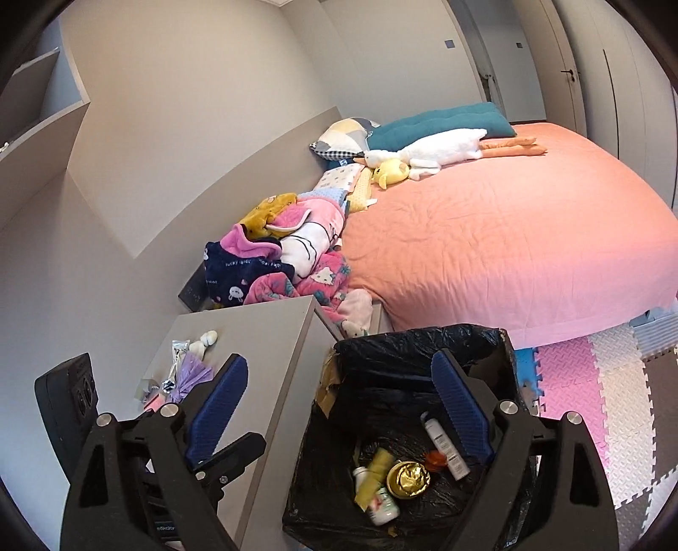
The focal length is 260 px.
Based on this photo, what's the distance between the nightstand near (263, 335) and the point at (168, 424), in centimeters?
Roughly 39.1 cm

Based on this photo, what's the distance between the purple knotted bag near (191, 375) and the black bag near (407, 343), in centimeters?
Roughly 41.1 cm

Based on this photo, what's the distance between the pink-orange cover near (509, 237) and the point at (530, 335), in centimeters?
Roughly 35.9 cm

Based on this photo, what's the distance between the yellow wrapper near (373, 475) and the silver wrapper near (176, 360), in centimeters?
Roughly 48.1 cm

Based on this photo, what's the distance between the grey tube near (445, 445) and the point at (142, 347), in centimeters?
Roughly 77.0 cm

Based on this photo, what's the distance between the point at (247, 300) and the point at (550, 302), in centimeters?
Roughly 92.0 cm

